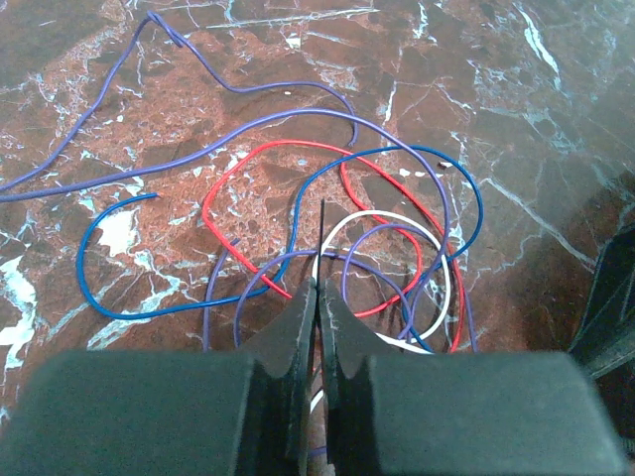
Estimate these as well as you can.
[request] Between the spot at (427,58) and the spot at (151,461), what's the distance, in centimetres?
[reply] 30.7 centimeters
[request] I need the actual distance from the spot at (314,309) to the spot at (558,191), not the on-screen one. In centimetres, please.
[reply] 20.2 centimeters
[request] Find which of the spot at (391,341) and the spot at (427,58) lies farther from the camera.
[reply] the spot at (427,58)
[request] Tell me which of the spot at (558,191) and the spot at (478,63) sits nearer to the lens.
[reply] the spot at (558,191)
[request] Please tell me the depth of the spot at (314,309) as seen from the camera. In centimetres, please.
[reply] 11.3 centimeters
[request] For this image, is the spot at (151,461) less than 6 centimeters away from the camera? Write 1 for yes and 0 for no.
[reply] 1
[request] Depth to the spot at (604,440), please. In centimetres, please.
[reply] 3.0 centimeters
